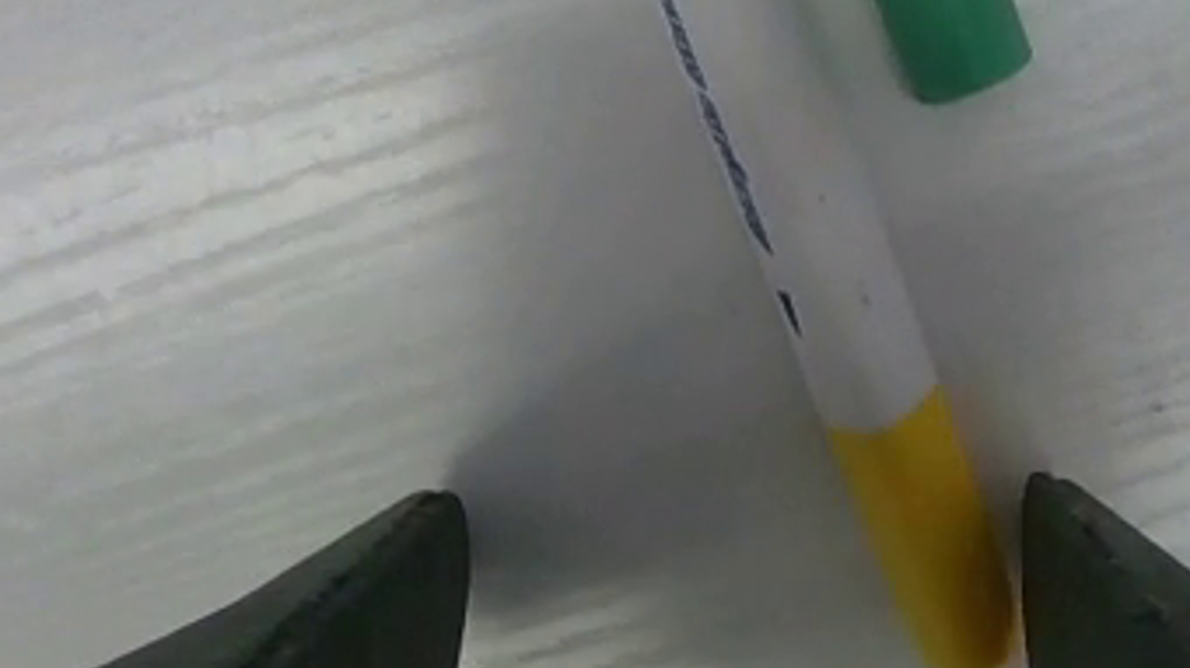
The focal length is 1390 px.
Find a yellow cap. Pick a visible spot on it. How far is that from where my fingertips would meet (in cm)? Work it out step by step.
Where the fingertips would meet: at (742, 517), depth ≈ 14.9 cm
Yellow cap: at (911, 477), depth ≈ 14.1 cm
Forward = object depth − fingertip depth = 14.1 − 14.9 = -0.8 cm
Right of the fingertips ≈ 1.8 cm
Down from the fingertips ≈ -0.5 cm
Total distance = √(forward² + right² + down²) = √((-0.8)² + 1.8² + (-0.5)²) = 2.0 cm
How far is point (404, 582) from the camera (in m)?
0.123
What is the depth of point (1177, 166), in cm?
13.9
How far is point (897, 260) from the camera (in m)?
0.141
